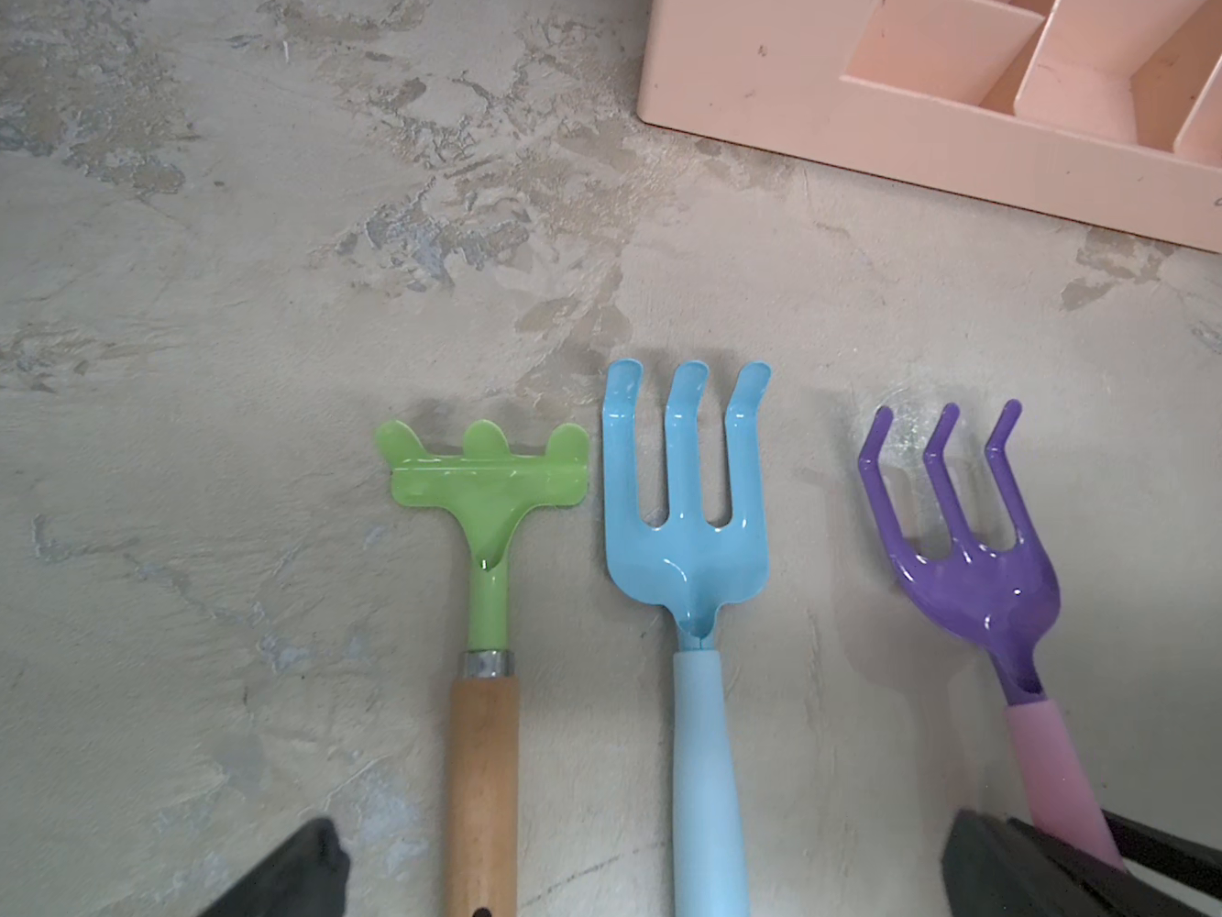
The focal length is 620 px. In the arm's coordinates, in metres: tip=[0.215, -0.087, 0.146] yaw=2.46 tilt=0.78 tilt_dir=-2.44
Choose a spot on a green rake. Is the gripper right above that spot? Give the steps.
Green rake: pixel (483, 589)
Spot straight below the gripper: (590, 768)
Offset right in the image ≈ -0.040 m
Offset up in the image ≈ 0.057 m
Image right, in the arm's axes = (cos(yaw), sin(yaw)) = (cos(2.46), sin(2.46)) = (-0.777, 0.630)
Image up, in the arm's axes = (-sin(yaw), cos(yaw)) = (-0.630, -0.777)
Move = offset right * image right + offset up * image up = -0.040 * (-0.777, 0.630) + 0.057 * (-0.630, -0.777) = (-0.005, -0.069) m
New position = tip + move = (0.215, -0.087) + (-0.005, -0.069) = (0.210, -0.156) m
Distance to move = sqrt((-0.005)^2 + (-0.069)^2) = 0.069 m
Lined up (within 0.02 m)? 0.069 >= 0.02, so no
